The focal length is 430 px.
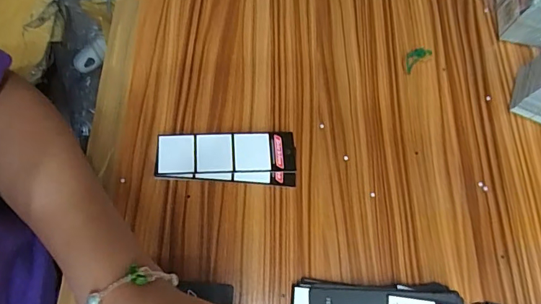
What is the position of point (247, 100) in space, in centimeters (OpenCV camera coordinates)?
(-2.2, -4.9, 40.4)

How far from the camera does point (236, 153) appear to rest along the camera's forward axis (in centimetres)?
36.6

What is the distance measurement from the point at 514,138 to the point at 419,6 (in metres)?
0.169

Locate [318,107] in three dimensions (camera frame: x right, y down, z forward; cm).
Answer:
(4.4, -4.2, 40.7)

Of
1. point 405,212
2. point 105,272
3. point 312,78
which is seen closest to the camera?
point 105,272

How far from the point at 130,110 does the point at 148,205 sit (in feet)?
0.303

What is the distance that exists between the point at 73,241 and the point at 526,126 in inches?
16.19

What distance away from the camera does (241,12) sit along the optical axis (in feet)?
1.458

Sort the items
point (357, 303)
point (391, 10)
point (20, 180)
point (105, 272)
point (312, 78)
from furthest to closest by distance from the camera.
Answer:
point (391, 10) > point (312, 78) > point (357, 303) > point (20, 180) > point (105, 272)

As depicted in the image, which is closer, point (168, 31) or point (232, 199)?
point (232, 199)

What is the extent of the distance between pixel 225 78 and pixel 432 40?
0.711 feet

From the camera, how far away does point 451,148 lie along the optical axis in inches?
16.13

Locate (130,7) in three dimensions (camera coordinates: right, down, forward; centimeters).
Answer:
(-14.7, -15.1, 43.3)

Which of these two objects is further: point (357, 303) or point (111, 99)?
point (111, 99)

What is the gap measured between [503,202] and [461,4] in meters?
0.218

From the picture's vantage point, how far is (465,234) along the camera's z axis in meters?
0.381

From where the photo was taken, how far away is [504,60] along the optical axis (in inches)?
18.05

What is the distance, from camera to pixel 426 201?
38.8 centimetres

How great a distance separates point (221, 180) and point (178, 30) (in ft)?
0.563

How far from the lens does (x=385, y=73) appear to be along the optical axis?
430 mm

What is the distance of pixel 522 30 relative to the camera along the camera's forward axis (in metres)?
0.445

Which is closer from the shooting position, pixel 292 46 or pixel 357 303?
pixel 357 303

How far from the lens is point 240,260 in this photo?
34.9 cm
